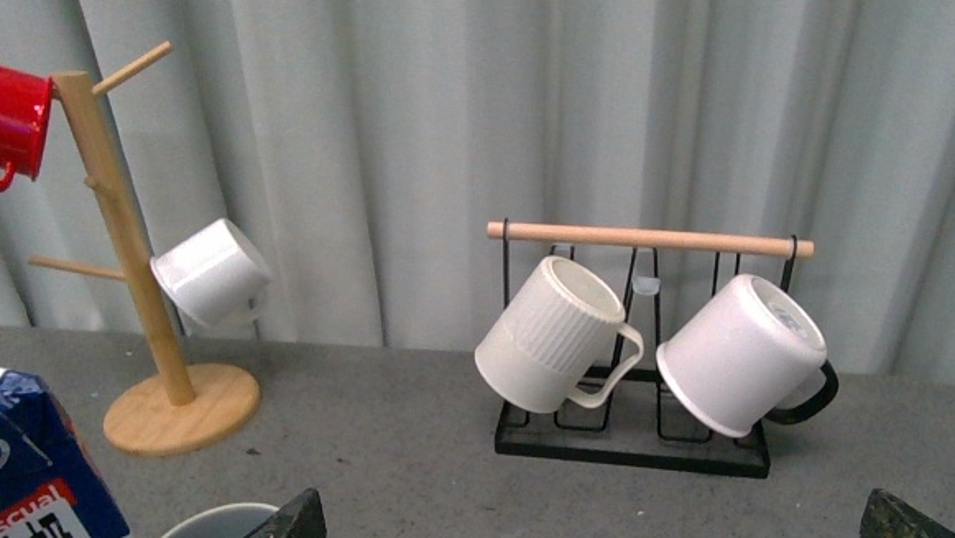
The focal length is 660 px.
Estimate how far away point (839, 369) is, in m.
0.68
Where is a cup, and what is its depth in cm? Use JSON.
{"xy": [564, 318], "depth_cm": 46.0}
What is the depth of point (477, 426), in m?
0.58
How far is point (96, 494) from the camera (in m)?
0.31
